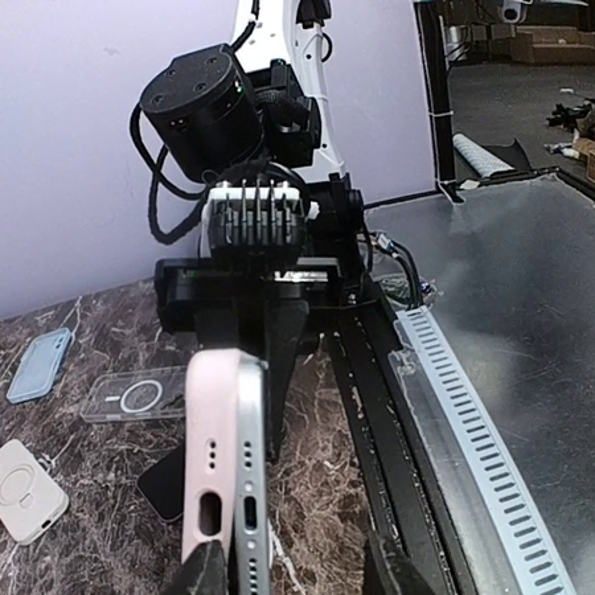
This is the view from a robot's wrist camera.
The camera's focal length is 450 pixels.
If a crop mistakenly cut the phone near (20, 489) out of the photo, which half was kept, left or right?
right
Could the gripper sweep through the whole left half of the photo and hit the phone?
yes
